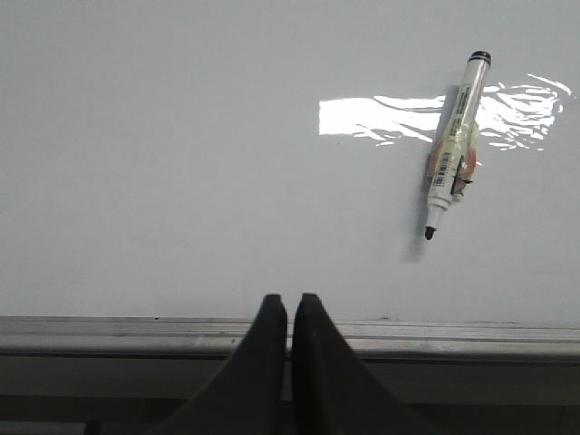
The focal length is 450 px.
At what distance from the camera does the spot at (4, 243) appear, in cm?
~28.9 centimeters
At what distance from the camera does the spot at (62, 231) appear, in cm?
~29.2 centimeters
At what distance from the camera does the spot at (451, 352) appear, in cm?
~26.8 centimeters
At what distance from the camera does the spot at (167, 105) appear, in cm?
~32.0 centimeters
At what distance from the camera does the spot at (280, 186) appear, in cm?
~30.4 centimeters
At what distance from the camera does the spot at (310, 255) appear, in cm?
~29.0 centimeters
